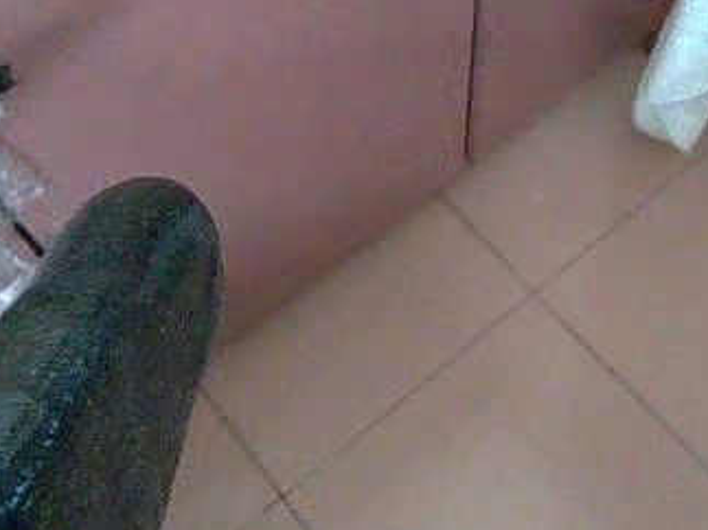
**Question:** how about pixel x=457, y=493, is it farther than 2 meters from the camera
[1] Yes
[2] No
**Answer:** 2

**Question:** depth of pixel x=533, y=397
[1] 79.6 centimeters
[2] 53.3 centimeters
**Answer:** 1

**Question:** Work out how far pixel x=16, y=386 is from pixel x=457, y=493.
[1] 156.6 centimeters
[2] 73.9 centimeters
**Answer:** 2

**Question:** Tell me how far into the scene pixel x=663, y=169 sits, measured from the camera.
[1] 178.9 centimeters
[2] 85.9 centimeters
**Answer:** 2

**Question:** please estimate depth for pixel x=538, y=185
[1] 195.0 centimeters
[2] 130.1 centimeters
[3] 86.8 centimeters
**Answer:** 3

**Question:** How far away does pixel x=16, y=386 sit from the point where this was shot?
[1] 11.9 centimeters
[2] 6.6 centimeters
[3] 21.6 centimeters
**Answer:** 2

